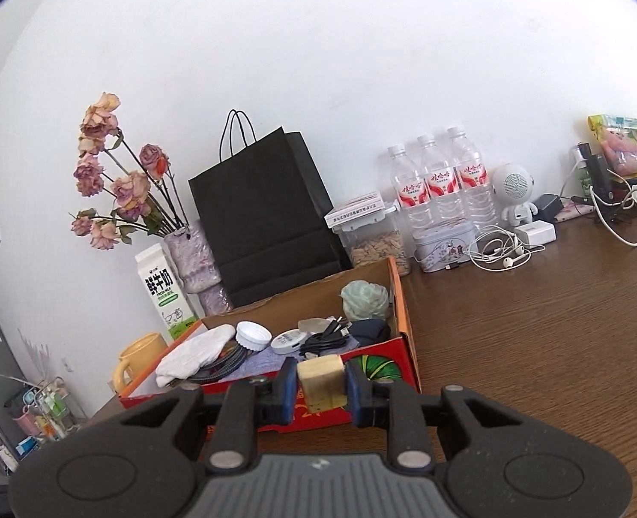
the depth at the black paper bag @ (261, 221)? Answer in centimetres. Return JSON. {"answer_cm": 60.6}
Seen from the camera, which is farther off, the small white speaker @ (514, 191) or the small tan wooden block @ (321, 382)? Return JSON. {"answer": "small white speaker"}
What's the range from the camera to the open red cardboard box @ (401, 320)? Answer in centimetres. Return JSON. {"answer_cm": 23.6}
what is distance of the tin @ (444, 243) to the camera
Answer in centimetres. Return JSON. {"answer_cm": 50.2}
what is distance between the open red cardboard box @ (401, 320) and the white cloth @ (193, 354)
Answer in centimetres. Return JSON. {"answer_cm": 23.6}
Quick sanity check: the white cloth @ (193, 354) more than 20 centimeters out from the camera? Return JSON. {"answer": true}
